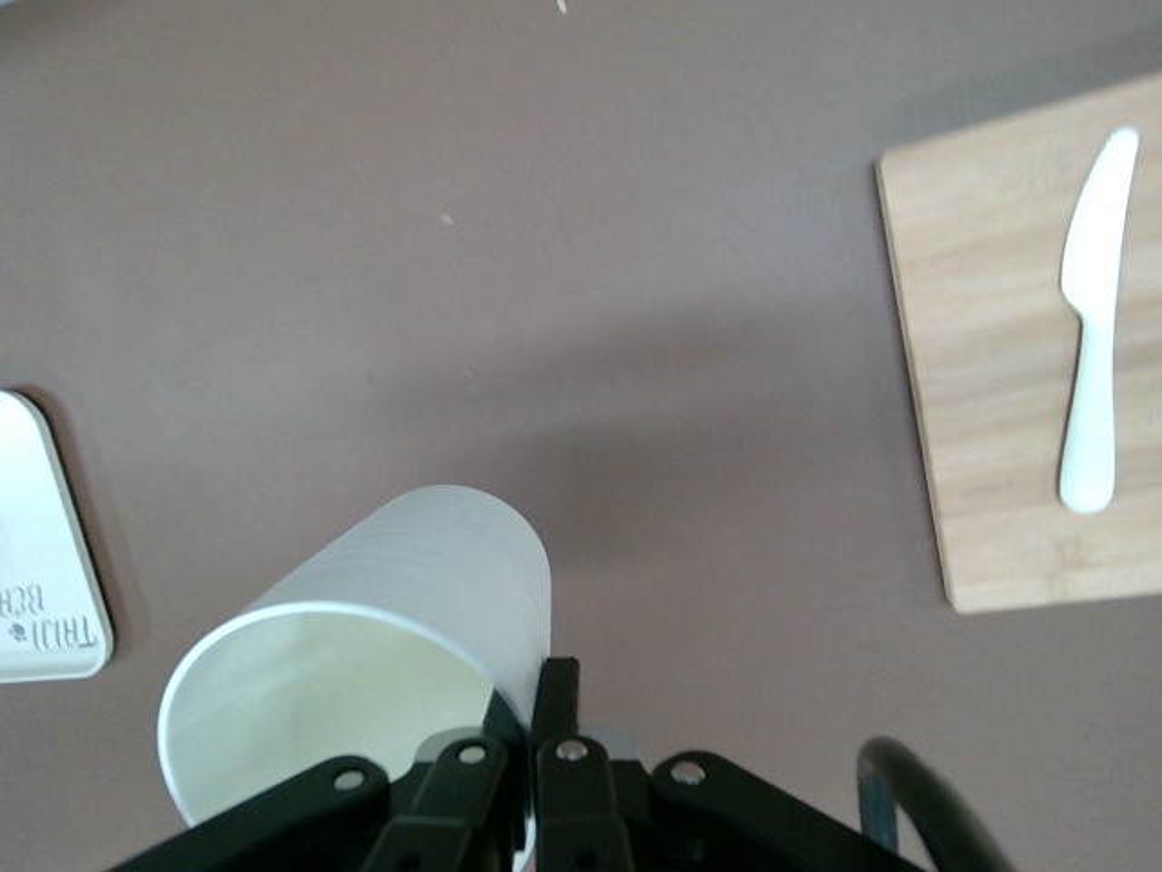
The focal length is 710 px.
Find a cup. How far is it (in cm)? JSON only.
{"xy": [382, 645], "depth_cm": 19.5}
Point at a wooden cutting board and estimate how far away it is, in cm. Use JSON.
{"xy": [977, 200], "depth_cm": 32.8}
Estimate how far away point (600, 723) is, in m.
0.45
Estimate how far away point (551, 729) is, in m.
0.13
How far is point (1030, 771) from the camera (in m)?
0.39
